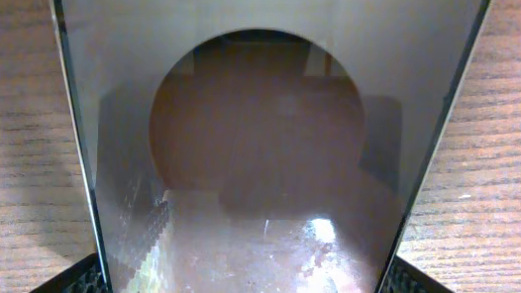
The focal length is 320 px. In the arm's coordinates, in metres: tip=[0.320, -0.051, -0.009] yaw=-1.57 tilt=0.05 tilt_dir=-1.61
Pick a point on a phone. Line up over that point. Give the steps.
Phone: pixel (253, 130)
Going straight down, the gripper lands at: (241, 269)
Offset right in the picture ≈ 0.003 m
Offset up in the picture ≈ 0.044 m
Picture right, in the arm's axes = (cos(yaw), sin(yaw)) = (cos(-1.57), sin(-1.57)) = (0.001, -1.000)
Picture up, in the arm's axes = (-sin(yaw), cos(yaw)) = (1.000, 0.001)
Move = offset right · picture right + offset up · picture up = 0.003 · (0.001, -1.000) + 0.044 · (1.000, 0.001) = (0.044, -0.003) m
Goal = tip + move = (0.320, -0.051) + (0.044, -0.003) = (0.364, -0.054) m
Distance to move = √(0.044² + (-0.003)²) = 0.044 m
Already lined up (within 0.02 m)? 0.044 ≥ 0.02, so no
